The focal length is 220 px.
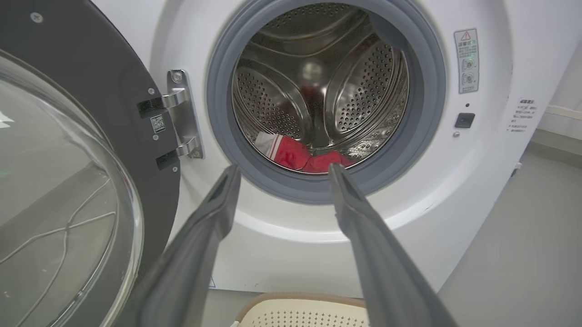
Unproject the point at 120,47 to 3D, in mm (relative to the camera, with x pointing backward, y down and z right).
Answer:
(-228, -117, -176)

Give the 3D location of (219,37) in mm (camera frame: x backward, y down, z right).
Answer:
(-292, -160, -92)

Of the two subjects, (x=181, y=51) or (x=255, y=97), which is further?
(x=255, y=97)

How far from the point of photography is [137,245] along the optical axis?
0.202 metres

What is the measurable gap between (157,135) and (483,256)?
907 mm

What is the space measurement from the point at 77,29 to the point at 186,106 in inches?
5.89

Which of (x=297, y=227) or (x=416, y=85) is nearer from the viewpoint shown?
(x=416, y=85)

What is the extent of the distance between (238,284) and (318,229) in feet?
0.858

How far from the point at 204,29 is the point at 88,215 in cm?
25.8

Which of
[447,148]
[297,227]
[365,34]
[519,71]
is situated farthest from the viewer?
[365,34]

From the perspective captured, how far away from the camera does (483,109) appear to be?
0.311m

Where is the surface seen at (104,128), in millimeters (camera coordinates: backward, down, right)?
(-230, -32, -193)

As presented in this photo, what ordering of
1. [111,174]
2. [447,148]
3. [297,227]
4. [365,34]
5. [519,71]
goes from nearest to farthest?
[111,174] → [519,71] → [447,148] → [297,227] → [365,34]

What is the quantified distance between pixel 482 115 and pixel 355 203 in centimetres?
35.3

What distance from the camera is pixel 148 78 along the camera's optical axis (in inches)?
10.35

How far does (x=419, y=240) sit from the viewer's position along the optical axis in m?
0.424

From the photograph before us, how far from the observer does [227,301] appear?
22.14 inches

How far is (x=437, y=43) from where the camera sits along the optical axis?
275mm

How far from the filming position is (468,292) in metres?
0.568

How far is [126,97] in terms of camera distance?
244 mm

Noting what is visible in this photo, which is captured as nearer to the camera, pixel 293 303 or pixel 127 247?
pixel 127 247

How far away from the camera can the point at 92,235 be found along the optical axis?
25.0 centimetres

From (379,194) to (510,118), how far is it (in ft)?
0.700
